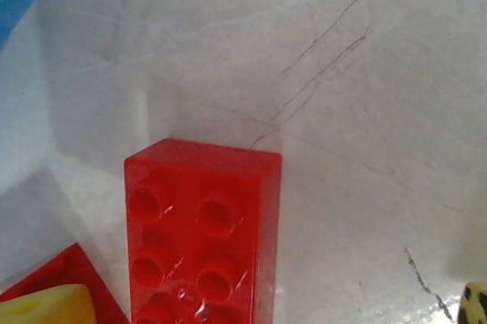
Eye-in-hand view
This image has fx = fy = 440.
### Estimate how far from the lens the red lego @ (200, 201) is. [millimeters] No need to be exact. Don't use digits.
eighty-nine millimetres

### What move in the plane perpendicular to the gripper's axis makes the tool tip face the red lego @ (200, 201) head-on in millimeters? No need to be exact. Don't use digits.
fifteen millimetres left, twenty-two millimetres up

